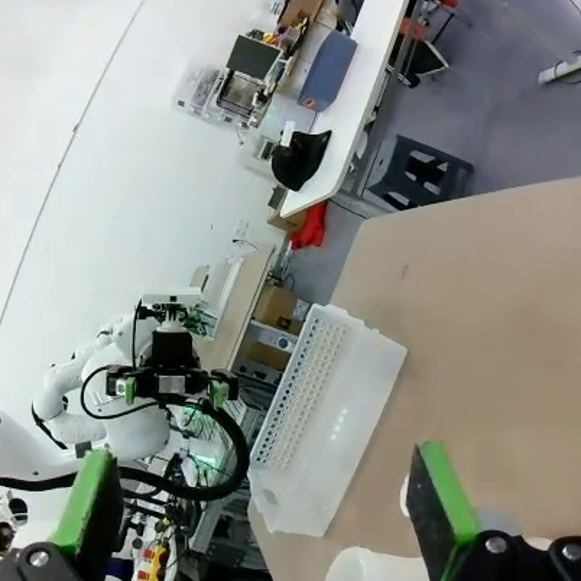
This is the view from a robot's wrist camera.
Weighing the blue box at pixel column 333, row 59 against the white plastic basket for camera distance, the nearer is the white plastic basket.
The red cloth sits four hundred forty-two centimetres from the camera.
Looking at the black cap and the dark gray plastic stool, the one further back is the dark gray plastic stool.
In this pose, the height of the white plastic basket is eight centimetres.
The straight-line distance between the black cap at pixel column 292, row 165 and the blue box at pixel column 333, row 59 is forty-five centimetres.
